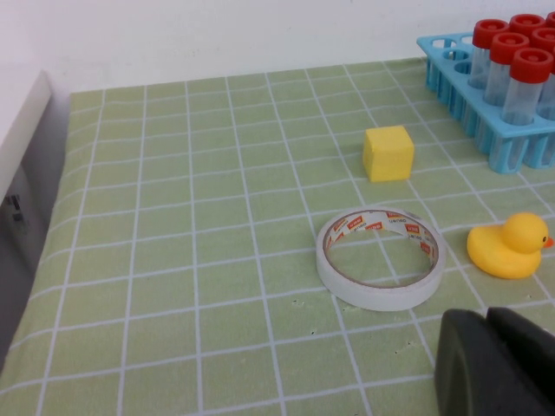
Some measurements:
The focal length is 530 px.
Q1. Determine the physical width of the tape roll.
A1. 0.095 metres

Q2. Determine the physical width of the cube.
A2. 0.049 metres

Q3. camera to the cap near [488, 28] distance pls
A3. 0.493 metres

Q4. Between the tape roll and the cube, which is nearer the lens?
A4. The tape roll

Q5. how far away is the blue tube rack from the camera in this shot
A5. 0.482 metres

